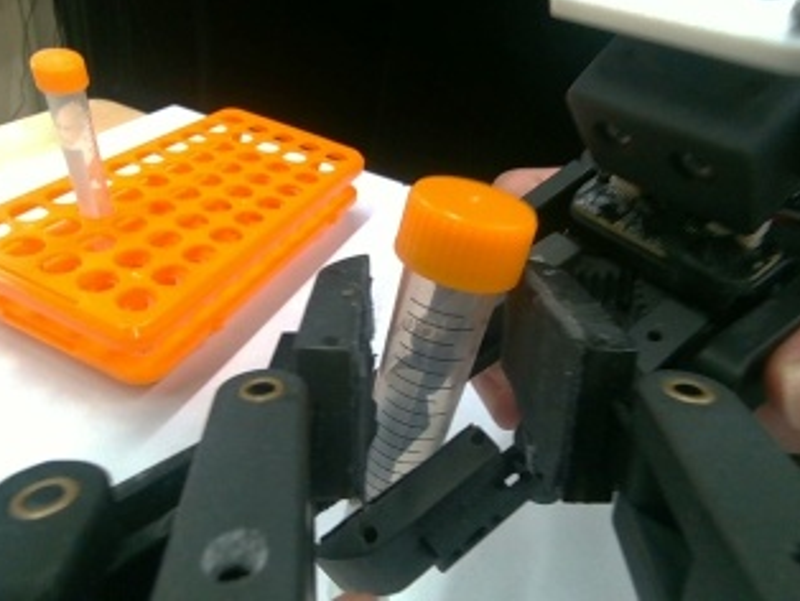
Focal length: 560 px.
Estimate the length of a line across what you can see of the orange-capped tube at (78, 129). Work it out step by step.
Real span ~ 8.3 cm
Edge pixels: (52, 49), (107, 214)
Span in the image = sqrt((107 - 52)**2 + (214 - 49)**2) = 174 px
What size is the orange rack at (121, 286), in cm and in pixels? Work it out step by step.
Real span ~ 23.2 cm
Edge pixels: (6, 323), (359, 171)
Span in the image = sqrt((359 - 6)**2 + (323 - 171)**2) = 384 px
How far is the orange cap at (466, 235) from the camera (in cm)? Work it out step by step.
Real span ~ 2.2 cm
Edge pixels: (403, 214), (526, 255)
Span in the image = sqrt((526 - 403)**2 + (255 - 214)**2) = 130 px
Depth = focal length * real span / span in the image = 560 * 2.2 / 130 = 9.5 cm
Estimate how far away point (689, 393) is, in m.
0.071
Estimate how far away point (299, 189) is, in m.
0.354
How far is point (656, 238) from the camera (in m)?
0.122
